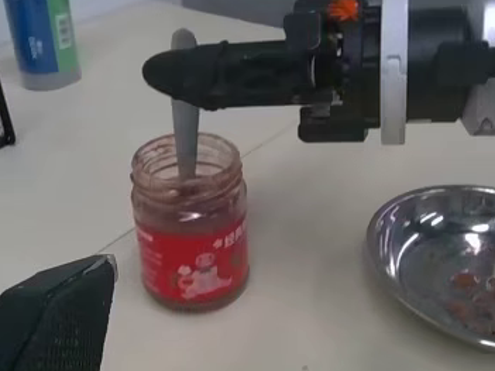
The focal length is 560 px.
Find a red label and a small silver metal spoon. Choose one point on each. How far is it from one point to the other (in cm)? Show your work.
Red label: at (192, 264), depth ≈ 26.6 cm
Small silver metal spoon: at (186, 126), depth ≈ 25.9 cm
Offset across the image ≈ 6.5 cm
Depth offset = 26.6 − 25.9 = 0.7 cm
Straight-line distance = √(offset across the image² + depth offset²) = √(6.5² + 0.7²) = 6.5 cm
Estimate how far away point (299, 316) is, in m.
0.289
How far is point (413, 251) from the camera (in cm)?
32.3
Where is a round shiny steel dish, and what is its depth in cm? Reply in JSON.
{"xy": [487, 261], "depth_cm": 32.0}
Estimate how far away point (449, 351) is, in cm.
26.9
